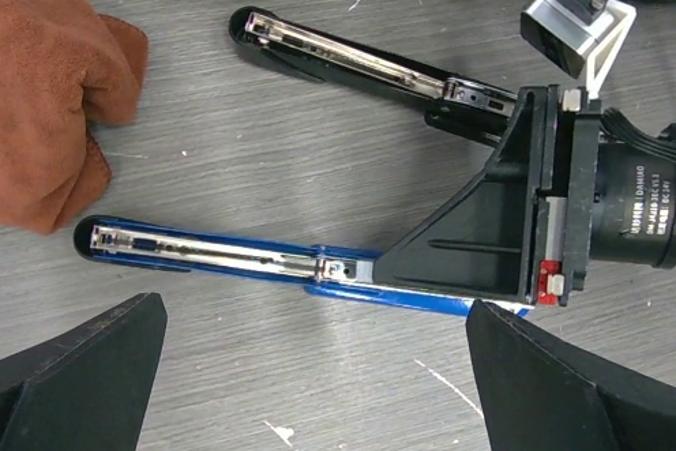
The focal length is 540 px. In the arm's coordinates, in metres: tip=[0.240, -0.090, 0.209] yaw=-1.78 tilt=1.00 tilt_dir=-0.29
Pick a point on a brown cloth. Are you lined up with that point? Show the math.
Brown cloth: at (4, 63)
Spot straight below the gripper: (279, 305)
Gap right in the image ≈ -0.133 m
Gap up in the image ≈ 0.110 m
Image right, in the arm's axes = (cos(yaw), sin(yaw)) = (cos(-1.78), sin(-1.78)) = (-0.208, -0.978)
Image up, in the arm's axes = (-sin(yaw), cos(yaw)) = (0.978, -0.208)
Move = gap right × image right + gap up × image up = -0.133 × (-0.208, -0.978) + 0.110 × (0.978, -0.208) = (0.135, 0.107) m
Goal = tip + move = (0.240, -0.090) + (0.135, 0.107) = (0.375, 0.017) m
Distance to move = √(0.135² + 0.107²) = 0.172 m
Lined up (within 0.02 m)? 0.172 ≥ 0.02, so no
